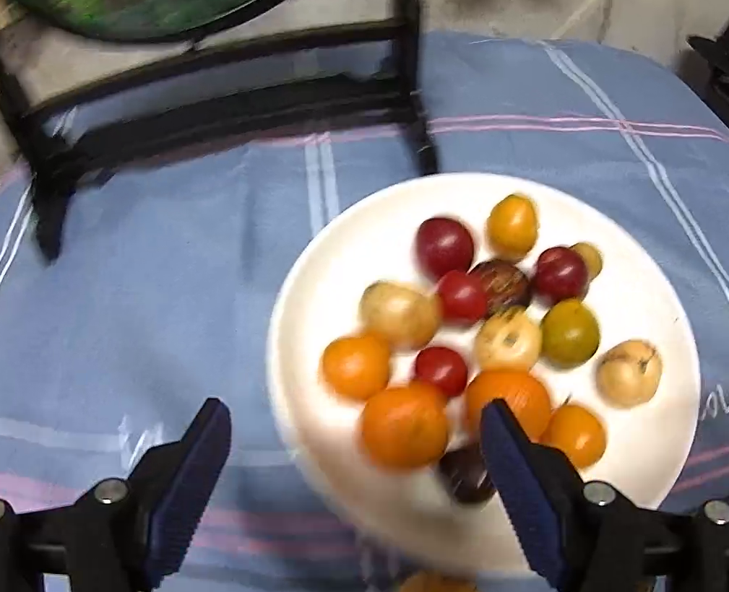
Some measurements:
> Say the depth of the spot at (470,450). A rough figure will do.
20 centimetres.
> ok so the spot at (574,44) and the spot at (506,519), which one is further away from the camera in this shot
The spot at (574,44).
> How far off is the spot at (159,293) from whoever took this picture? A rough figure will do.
29 centimetres.
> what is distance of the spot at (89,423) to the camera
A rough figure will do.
23 centimetres.
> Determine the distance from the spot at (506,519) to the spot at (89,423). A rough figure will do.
25 centimetres.
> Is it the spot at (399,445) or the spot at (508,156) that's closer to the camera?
The spot at (399,445).
